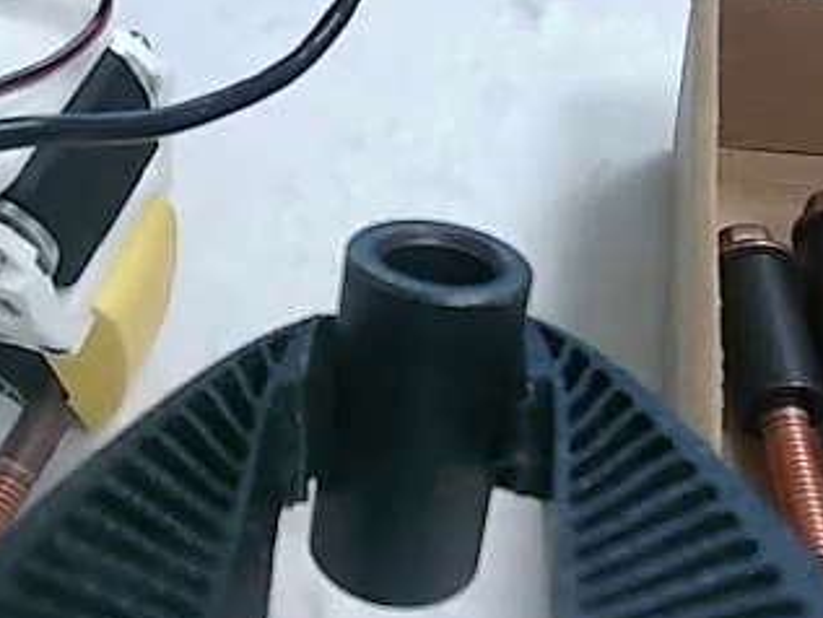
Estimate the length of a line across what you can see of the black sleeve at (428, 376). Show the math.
True size ≈ 4.5 cm
Endpoints: (428, 222), (428, 606)
Size in the image = 606 - 222 = 384 px
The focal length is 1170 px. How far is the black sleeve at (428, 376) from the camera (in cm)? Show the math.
Depth = focal length × true size / size in the image = 1170 × 4.5 / 384 = 13.7 cm
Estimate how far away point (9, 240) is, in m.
0.173
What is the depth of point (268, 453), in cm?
11.2
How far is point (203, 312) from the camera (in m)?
0.276
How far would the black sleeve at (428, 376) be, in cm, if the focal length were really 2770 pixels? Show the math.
Depth = focal length × true size / size in the image = 2770 × 4.5 / 384 = 32.5 cm
